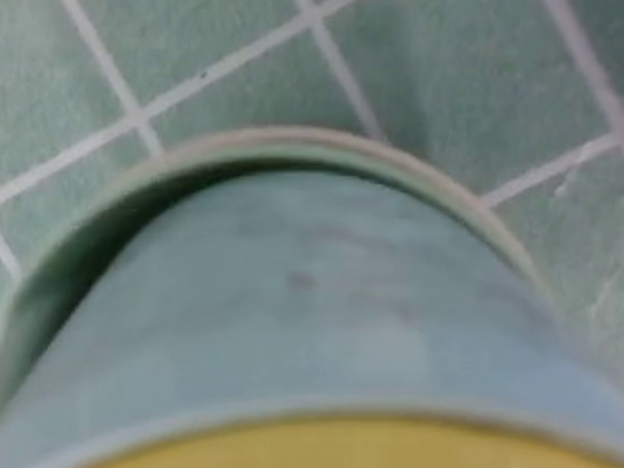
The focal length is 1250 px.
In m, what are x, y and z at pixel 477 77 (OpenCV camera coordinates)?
(0.033, -0.031, 0.256)

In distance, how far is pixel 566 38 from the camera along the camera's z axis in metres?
0.253

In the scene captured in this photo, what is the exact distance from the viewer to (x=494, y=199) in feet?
0.856

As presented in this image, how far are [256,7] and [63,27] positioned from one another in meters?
0.041

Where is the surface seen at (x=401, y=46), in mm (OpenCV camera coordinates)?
(18, -38, 255)

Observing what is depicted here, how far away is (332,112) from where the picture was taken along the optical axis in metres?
0.258

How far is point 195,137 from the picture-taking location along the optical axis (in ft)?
0.856

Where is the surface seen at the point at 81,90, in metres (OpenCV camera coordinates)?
(-0.049, -0.031, 0.263)

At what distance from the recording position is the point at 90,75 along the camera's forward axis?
0.262m

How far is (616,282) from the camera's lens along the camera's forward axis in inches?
10.49

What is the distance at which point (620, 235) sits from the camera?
0.866 ft

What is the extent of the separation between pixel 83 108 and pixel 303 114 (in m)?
0.047

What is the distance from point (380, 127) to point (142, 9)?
55 millimetres

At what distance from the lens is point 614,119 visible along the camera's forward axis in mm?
257

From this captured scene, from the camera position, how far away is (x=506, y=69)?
25.5 centimetres
